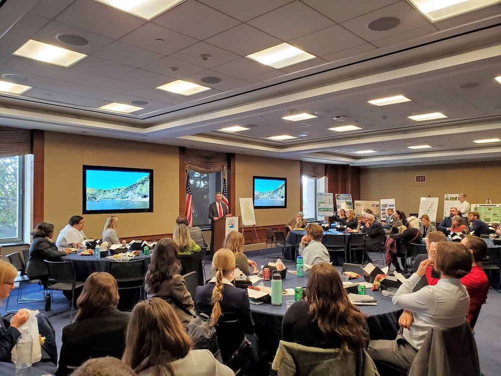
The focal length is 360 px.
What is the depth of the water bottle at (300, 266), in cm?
391.0
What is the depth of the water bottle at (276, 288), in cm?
292.1
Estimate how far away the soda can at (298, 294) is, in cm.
294.9
